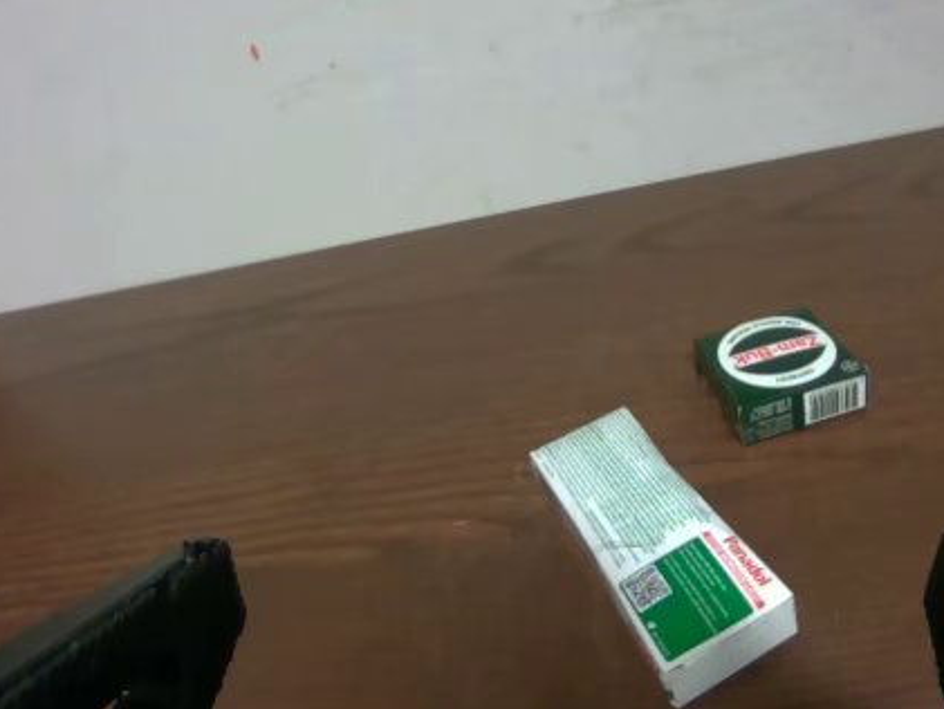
Query: need width of the green Zam-Buk box near column 788, row 378
Answer in mm. Roughly is fine.
Result: 65
